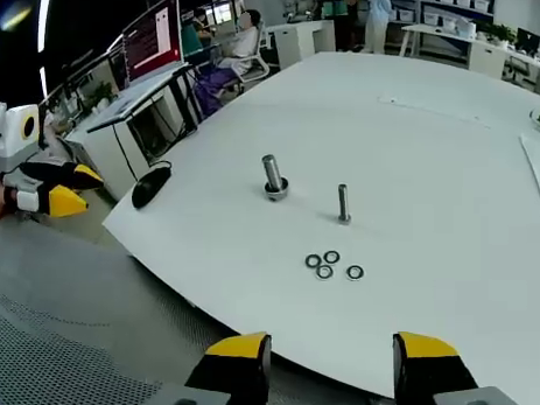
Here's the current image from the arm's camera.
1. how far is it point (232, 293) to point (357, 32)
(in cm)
476 centimetres
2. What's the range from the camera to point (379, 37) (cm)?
334 centimetres
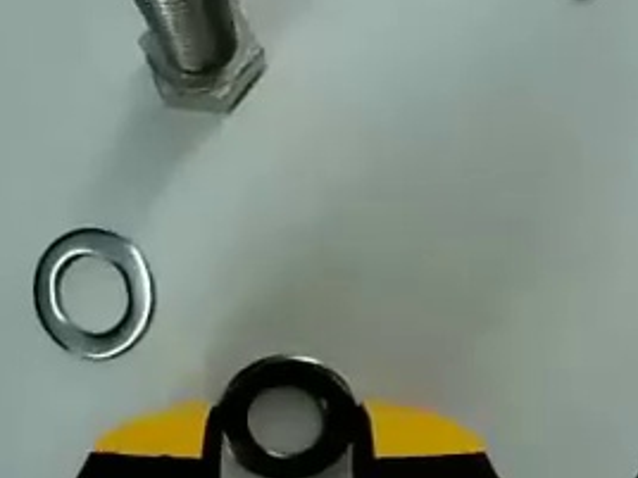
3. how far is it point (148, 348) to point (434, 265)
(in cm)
8 centimetres
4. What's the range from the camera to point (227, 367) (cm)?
13 centimetres
